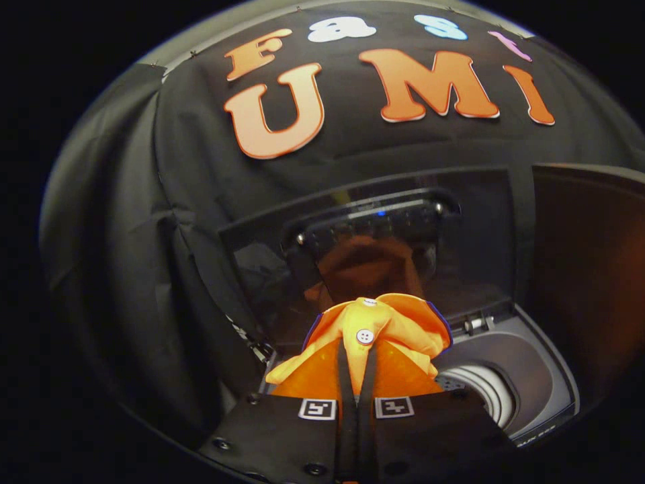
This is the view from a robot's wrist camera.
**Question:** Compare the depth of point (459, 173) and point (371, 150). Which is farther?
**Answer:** point (371, 150)

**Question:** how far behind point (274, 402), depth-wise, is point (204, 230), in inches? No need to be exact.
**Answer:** approximately 25 inches

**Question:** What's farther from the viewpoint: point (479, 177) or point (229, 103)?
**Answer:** point (229, 103)

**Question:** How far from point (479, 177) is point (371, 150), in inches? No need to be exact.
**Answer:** approximately 15 inches

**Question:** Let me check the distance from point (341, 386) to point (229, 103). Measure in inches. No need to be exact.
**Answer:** approximately 33 inches

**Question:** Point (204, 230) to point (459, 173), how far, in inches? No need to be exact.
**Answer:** approximately 30 inches

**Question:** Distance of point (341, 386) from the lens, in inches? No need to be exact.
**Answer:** approximately 3 inches

